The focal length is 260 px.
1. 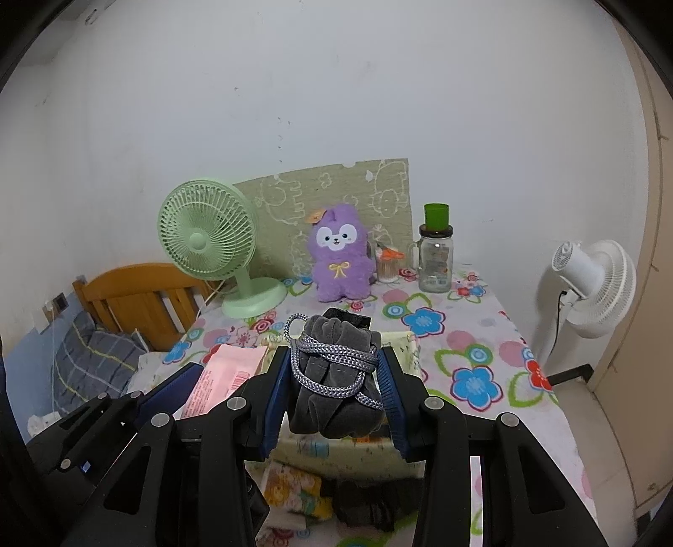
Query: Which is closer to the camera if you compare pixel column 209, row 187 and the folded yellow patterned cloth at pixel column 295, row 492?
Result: the folded yellow patterned cloth at pixel column 295, row 492
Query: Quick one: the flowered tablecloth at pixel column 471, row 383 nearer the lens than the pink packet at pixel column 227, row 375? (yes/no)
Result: no
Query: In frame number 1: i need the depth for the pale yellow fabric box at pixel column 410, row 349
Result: 10.9 inches
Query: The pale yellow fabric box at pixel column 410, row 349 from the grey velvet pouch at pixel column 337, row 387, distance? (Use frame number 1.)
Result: 8.0 inches
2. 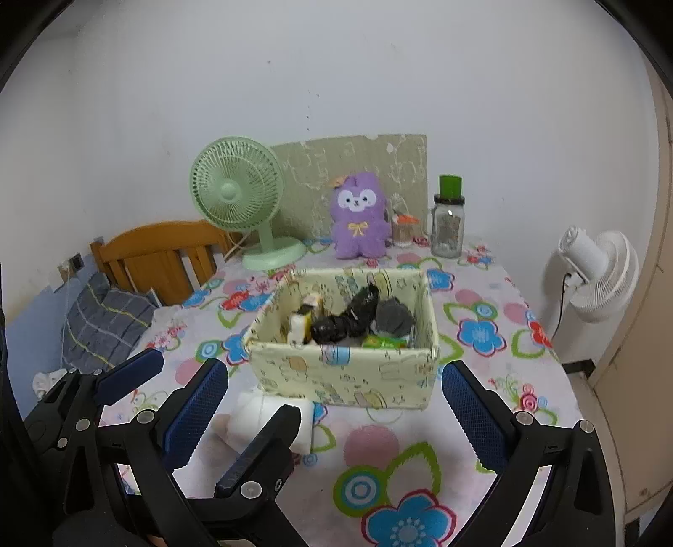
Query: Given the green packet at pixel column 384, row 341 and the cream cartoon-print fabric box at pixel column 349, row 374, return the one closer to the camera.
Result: the cream cartoon-print fabric box
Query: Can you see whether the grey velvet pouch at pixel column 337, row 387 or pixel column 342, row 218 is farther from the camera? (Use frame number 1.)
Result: pixel column 342, row 218
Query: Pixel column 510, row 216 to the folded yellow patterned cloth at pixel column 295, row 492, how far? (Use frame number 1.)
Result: 29.3 inches
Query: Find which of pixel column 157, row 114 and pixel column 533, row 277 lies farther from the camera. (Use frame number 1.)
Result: pixel column 533, row 277
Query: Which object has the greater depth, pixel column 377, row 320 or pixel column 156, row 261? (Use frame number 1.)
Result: pixel column 156, row 261
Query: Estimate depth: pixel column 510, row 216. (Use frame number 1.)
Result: 22.1 inches
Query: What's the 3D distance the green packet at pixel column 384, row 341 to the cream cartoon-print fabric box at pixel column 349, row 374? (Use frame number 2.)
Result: 3.6 inches
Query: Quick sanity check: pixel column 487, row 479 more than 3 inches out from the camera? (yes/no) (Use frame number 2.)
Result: yes
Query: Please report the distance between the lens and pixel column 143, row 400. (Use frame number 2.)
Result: 11.5 inches
